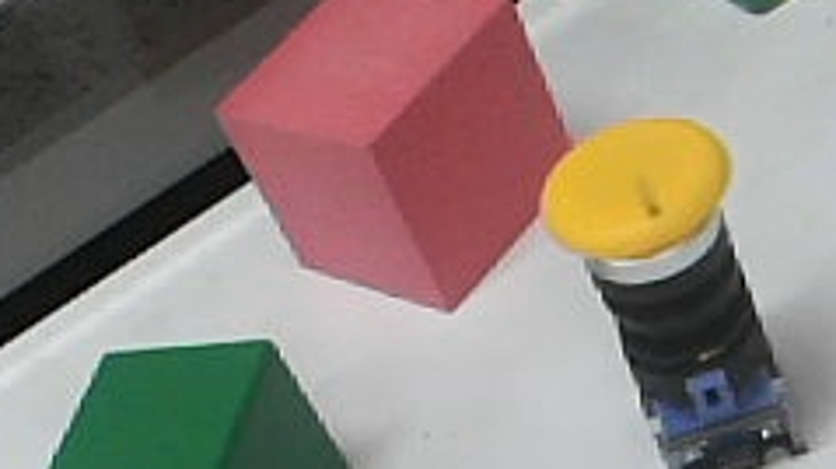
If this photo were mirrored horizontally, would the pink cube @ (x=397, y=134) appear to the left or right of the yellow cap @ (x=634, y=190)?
right

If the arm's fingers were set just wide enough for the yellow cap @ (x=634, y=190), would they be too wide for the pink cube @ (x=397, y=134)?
no

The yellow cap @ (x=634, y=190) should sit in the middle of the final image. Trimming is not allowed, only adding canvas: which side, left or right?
right

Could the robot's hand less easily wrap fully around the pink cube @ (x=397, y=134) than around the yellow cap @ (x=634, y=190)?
yes

